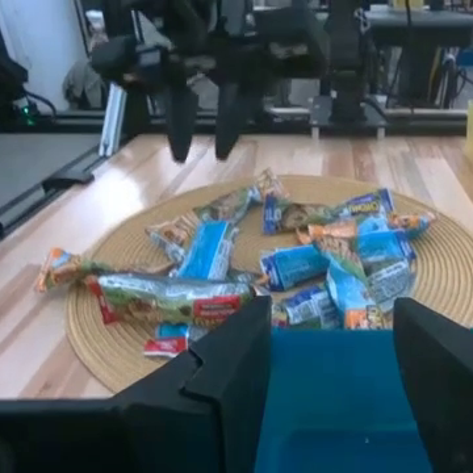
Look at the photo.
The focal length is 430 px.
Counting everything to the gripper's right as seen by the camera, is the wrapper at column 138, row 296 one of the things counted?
no
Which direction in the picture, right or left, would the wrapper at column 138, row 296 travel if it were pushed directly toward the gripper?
right
